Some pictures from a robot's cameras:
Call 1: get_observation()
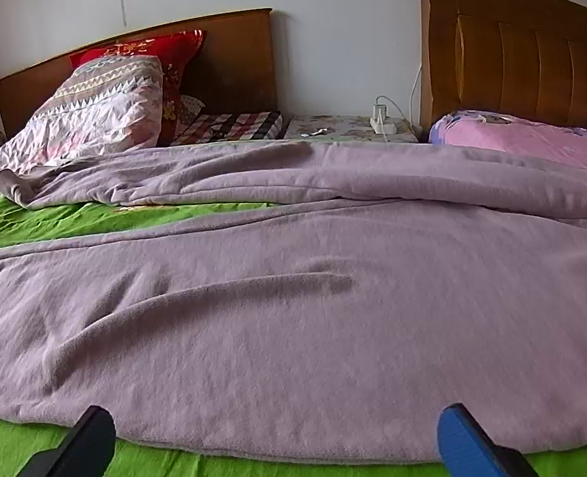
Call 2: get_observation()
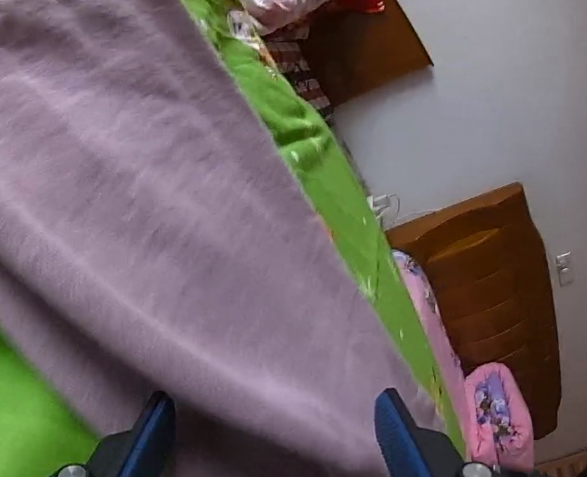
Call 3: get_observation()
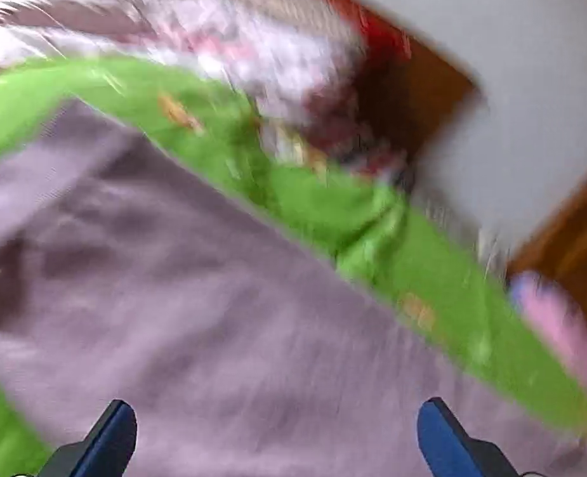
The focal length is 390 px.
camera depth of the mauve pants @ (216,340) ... 6.9 inches
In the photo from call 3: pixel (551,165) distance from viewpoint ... 52.7 inches
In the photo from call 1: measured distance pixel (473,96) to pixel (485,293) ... 54.9 inches
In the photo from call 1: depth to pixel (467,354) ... 7.8 inches
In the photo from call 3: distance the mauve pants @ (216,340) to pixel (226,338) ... 0.2 inches
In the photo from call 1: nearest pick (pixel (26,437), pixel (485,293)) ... pixel (26,437)
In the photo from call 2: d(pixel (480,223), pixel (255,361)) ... 63.5 inches
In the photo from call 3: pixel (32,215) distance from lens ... 6.4 inches
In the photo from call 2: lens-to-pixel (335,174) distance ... 18.2 inches
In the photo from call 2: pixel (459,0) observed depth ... 49.9 inches
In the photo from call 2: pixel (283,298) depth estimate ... 7.6 inches
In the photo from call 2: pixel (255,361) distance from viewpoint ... 6.2 inches
